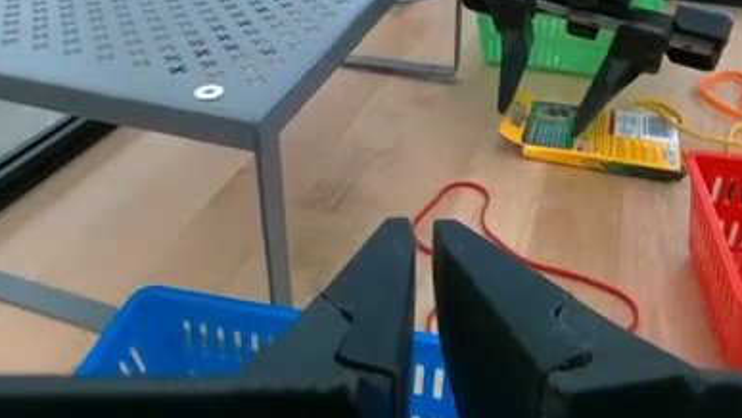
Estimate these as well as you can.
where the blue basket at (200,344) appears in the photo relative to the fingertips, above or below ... Below
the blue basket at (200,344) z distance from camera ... 24cm
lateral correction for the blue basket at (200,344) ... Left
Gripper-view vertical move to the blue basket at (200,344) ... Down
